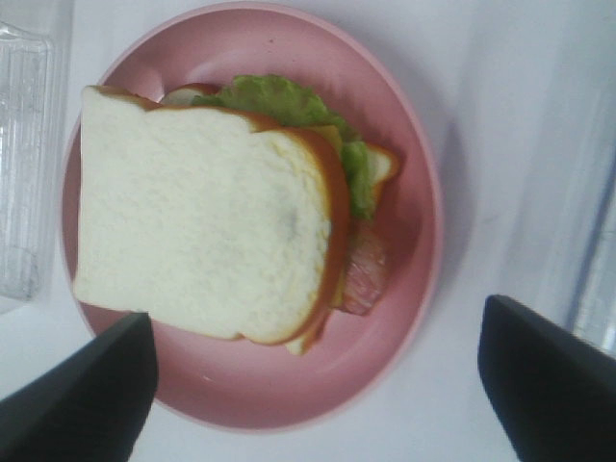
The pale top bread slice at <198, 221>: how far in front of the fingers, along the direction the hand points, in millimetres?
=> Looks like 93 mm.
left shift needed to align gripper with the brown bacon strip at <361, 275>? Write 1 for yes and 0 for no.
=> 0
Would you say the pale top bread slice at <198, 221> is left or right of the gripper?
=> Left for the pale top bread slice at <198, 221>.
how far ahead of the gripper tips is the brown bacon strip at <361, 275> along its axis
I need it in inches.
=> 3.2 in forward.
